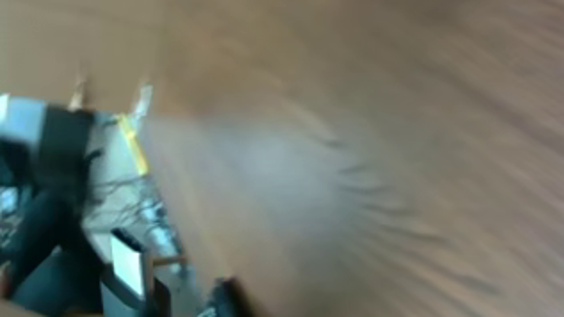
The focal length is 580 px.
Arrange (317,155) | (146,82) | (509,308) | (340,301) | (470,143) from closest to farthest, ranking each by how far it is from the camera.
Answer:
(509,308) < (470,143) < (340,301) < (317,155) < (146,82)

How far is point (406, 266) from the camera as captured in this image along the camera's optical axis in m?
0.425

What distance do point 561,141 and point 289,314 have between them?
0.902 ft

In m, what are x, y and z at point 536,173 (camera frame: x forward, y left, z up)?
(0.357, -0.138, -0.010)

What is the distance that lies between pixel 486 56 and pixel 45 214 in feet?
7.272

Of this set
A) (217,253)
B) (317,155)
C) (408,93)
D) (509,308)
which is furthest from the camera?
(217,253)

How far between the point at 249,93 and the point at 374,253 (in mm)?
252

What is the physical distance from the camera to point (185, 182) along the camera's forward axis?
747 mm

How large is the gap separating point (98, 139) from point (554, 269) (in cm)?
343.9

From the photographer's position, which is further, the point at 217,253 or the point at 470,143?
the point at 217,253

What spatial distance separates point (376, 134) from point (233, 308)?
0.231m

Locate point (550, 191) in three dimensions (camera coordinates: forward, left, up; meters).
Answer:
(0.349, -0.143, -0.019)

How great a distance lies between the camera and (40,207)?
230.3cm

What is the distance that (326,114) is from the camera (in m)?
0.520

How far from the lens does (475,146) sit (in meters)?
0.392

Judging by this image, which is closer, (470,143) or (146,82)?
(470,143)

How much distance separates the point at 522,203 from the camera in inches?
14.23

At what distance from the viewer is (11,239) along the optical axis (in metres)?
2.232

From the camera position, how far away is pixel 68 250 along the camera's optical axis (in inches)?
87.35

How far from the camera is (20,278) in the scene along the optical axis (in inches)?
85.61

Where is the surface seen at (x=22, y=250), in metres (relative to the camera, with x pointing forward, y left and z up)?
(2.213, 1.065, -0.374)

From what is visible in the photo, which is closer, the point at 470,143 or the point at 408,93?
the point at 470,143

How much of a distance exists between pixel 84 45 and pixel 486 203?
2.172ft
